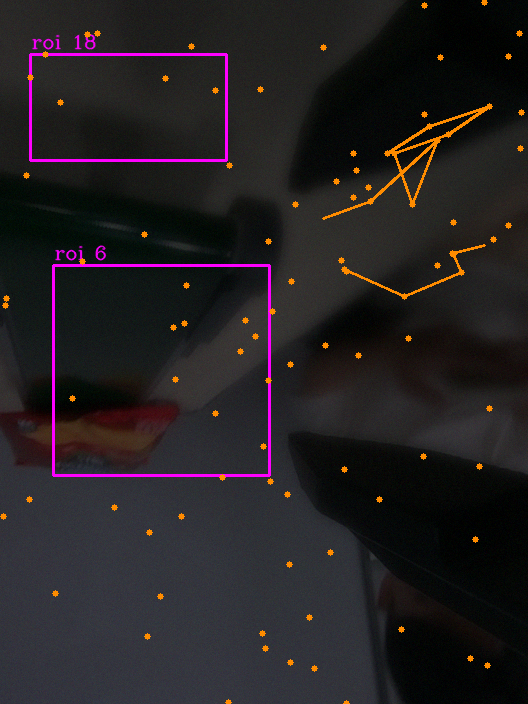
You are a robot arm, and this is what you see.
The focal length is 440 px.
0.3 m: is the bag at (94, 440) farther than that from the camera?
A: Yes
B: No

A: Yes

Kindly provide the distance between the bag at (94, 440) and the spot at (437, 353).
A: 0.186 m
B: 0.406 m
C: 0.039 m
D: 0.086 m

B: 0.406 m

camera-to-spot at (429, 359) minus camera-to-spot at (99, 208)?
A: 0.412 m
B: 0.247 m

A: 0.412 m

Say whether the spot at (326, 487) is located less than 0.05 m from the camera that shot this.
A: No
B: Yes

A: No

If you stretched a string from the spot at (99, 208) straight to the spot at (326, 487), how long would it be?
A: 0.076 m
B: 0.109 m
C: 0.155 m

B: 0.109 m

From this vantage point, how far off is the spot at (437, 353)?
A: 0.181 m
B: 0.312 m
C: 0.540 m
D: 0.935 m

C: 0.540 m

